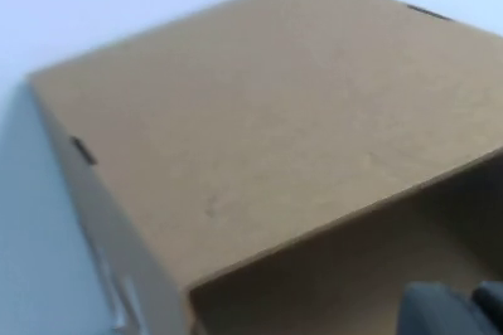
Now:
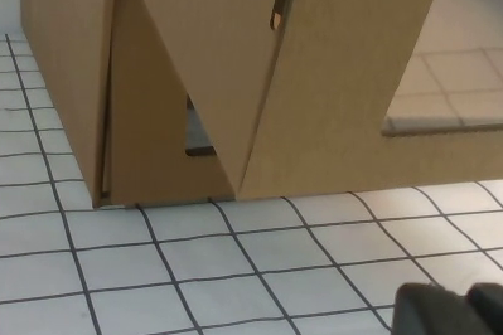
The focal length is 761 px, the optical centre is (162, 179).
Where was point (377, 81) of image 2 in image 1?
out of view
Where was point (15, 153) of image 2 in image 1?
out of view
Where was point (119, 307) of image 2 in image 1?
out of view
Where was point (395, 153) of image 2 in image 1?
out of view
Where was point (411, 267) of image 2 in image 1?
out of view
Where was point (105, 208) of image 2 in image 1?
out of view
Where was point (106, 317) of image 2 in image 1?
out of view
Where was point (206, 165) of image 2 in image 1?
out of view
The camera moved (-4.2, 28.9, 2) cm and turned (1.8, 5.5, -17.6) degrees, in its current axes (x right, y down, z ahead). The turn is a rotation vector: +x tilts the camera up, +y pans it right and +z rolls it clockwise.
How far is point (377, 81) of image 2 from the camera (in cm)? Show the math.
In image 1: out of view, so can't triangulate
Estimated depth ≈ 25.7 cm
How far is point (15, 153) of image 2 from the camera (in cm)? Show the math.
In image 1: out of view, so can't triangulate
Estimated depth ≈ 50.3 cm
